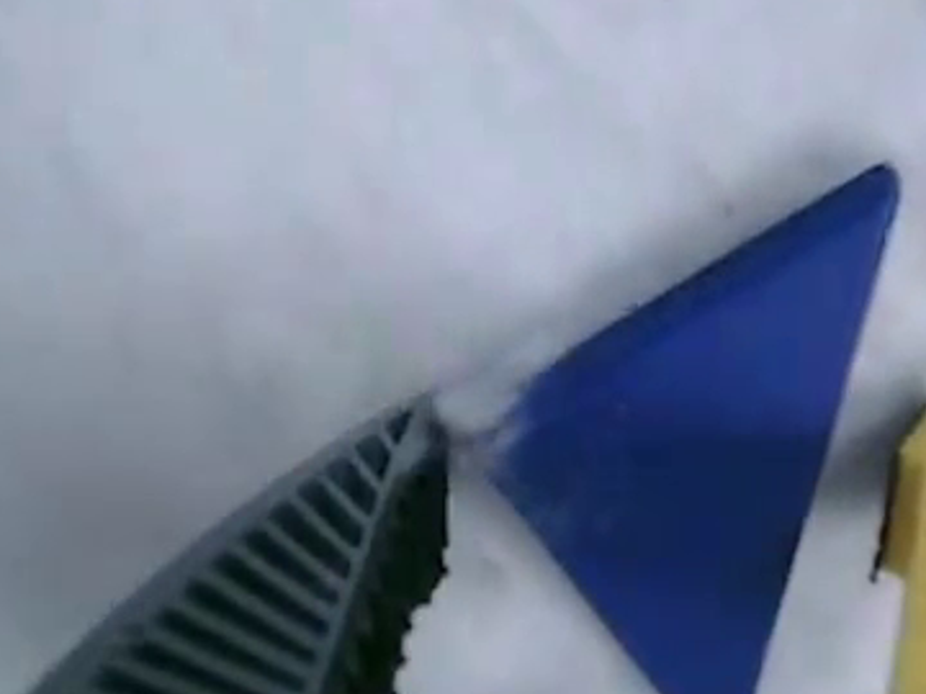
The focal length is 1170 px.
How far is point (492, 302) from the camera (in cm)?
12.3
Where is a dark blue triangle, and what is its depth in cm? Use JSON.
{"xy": [659, 461], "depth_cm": 12.2}
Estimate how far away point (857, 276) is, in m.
0.115
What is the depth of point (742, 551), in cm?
12.4
